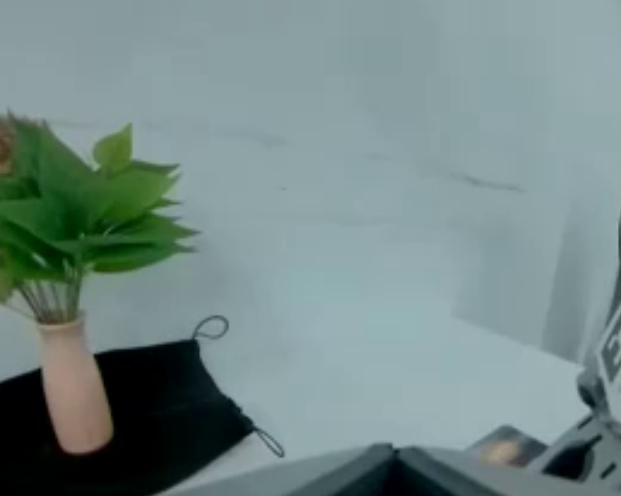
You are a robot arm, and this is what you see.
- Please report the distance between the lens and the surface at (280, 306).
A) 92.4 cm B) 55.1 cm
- B)
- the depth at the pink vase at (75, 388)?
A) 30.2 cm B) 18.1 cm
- A)
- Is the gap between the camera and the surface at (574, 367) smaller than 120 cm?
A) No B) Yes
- B)
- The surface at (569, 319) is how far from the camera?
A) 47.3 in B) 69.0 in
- A)
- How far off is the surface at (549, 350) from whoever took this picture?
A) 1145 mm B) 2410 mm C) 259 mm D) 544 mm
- A)
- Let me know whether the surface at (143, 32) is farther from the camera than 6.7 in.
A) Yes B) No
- A)
